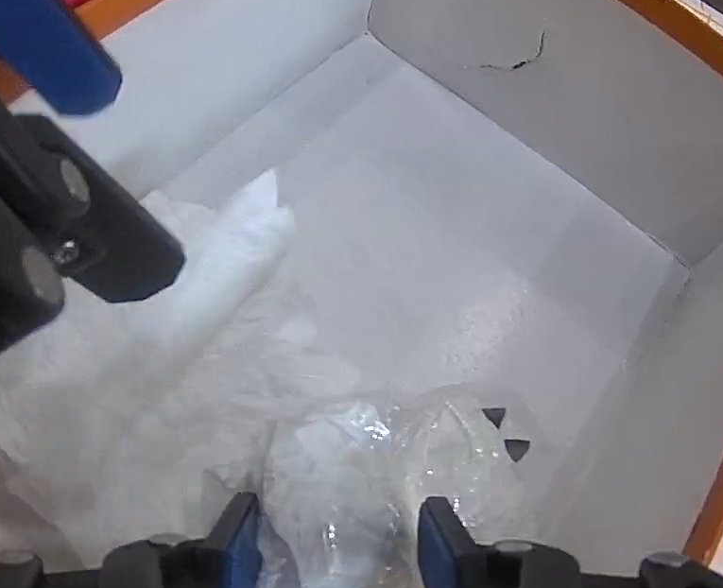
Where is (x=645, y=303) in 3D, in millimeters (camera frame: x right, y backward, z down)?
(131, -308, 3)

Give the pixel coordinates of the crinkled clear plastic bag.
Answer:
(403,454)

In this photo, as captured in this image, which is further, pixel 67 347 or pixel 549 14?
pixel 549 14

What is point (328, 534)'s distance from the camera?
0.138m

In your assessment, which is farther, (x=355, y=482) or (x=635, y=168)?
(x=635, y=168)

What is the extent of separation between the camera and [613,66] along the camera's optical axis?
10.87 inches

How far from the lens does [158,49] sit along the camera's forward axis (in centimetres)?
21.6

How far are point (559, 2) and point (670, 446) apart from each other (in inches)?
7.17

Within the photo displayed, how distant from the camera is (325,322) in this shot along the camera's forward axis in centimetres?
27.3

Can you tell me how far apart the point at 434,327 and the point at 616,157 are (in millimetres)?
120

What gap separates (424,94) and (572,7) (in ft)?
0.304

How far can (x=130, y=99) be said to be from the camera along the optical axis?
0.223 m

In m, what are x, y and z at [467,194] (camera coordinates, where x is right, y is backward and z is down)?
(0.048, -0.315, -0.045)

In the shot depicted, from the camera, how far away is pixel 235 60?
26.7cm

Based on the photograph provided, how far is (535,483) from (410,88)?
19.5 cm

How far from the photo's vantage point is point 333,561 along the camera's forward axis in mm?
136

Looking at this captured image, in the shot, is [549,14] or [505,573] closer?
[505,573]

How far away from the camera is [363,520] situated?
0.466 feet
